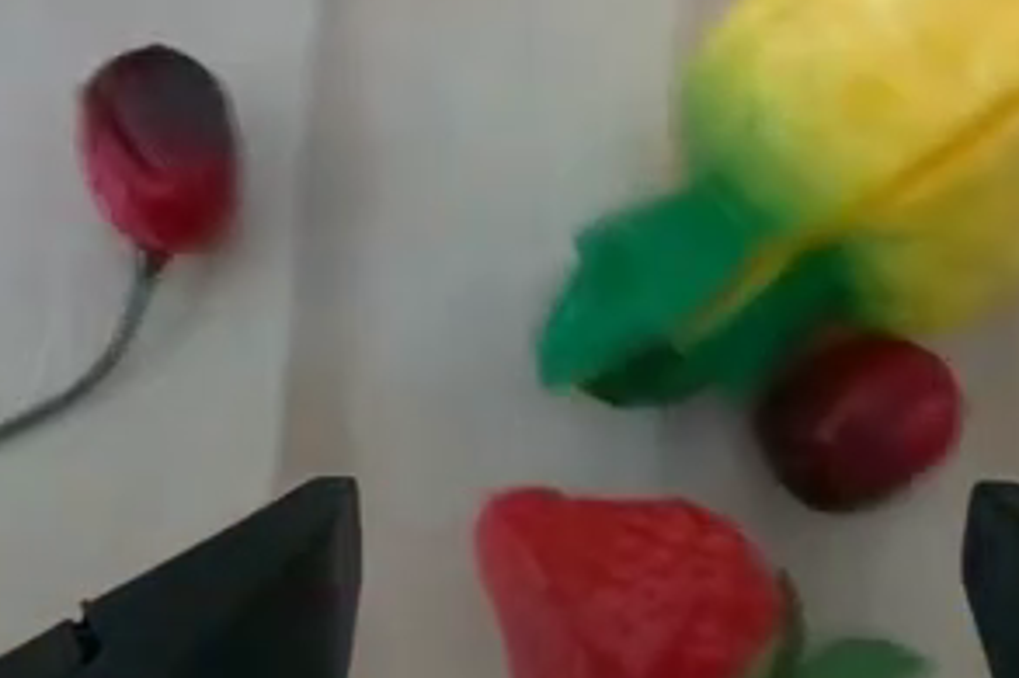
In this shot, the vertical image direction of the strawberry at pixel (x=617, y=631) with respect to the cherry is down.
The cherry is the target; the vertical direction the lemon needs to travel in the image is down.
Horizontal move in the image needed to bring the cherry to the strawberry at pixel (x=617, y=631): left.
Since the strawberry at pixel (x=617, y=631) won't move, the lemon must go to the left in the image to meet it.
